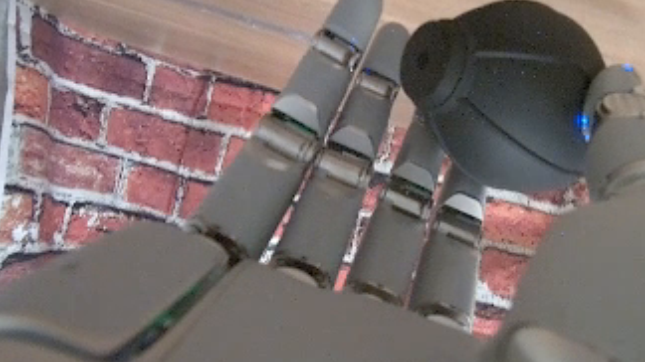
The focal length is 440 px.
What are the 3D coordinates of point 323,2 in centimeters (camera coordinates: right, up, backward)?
(0.3, 11.4, -31.2)

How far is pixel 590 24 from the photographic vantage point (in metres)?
0.215

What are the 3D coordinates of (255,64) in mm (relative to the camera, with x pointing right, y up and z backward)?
(-74, 128, -553)

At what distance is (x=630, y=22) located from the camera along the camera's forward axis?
200 mm

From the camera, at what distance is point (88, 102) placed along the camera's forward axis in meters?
0.712

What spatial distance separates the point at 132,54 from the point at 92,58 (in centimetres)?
5.2

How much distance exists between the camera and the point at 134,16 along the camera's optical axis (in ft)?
1.720

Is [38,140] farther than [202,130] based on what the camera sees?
No

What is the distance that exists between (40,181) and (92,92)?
5.80 inches

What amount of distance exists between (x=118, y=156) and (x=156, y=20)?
0.881ft

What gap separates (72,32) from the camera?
68.9cm

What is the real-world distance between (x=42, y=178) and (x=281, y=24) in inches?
16.37

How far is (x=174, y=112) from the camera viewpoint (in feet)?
2.344

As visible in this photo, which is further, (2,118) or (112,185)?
(112,185)

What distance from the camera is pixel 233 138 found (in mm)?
683

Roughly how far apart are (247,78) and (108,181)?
25.9cm

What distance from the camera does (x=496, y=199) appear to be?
0.616m

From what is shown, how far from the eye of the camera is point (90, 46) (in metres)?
0.710

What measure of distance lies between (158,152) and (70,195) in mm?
130

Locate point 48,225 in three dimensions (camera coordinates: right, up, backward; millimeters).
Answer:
(-350, -55, -658)
